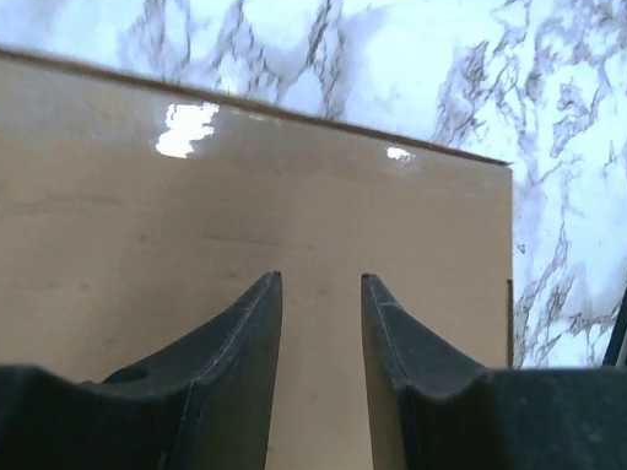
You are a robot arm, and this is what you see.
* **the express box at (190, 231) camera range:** 7.6 inches
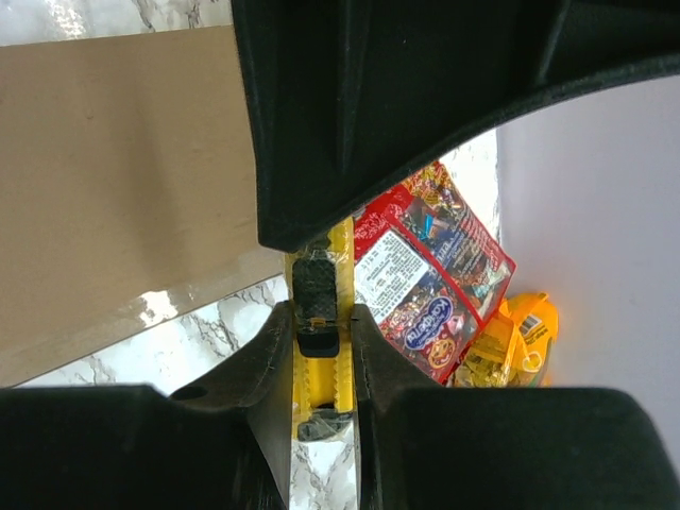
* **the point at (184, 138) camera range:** 11.1 inches
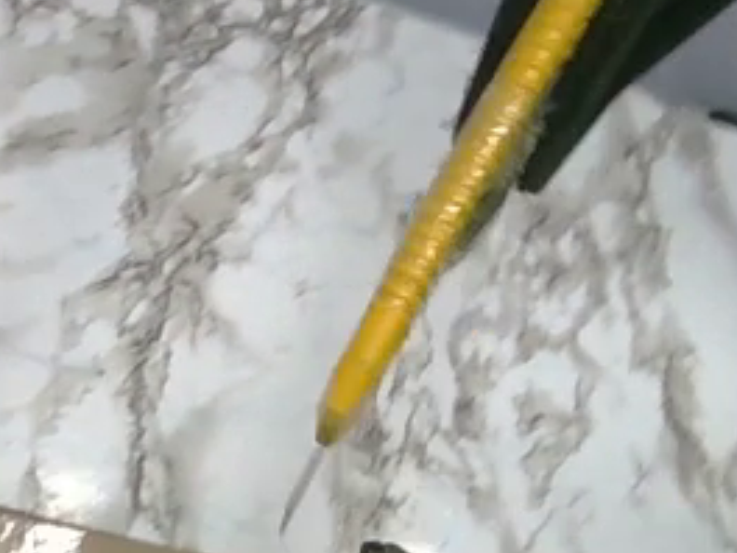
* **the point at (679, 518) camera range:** 23.1 inches
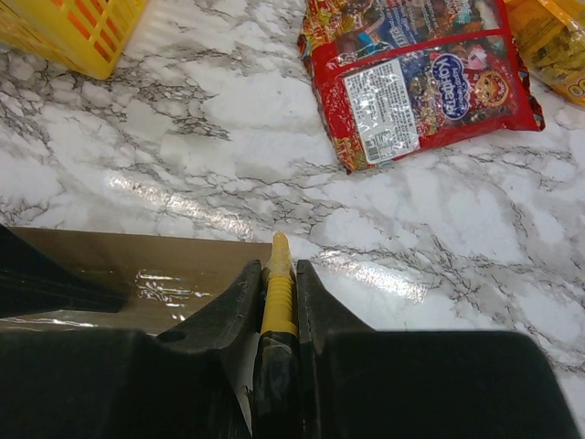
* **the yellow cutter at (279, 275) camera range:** 5.0 inches
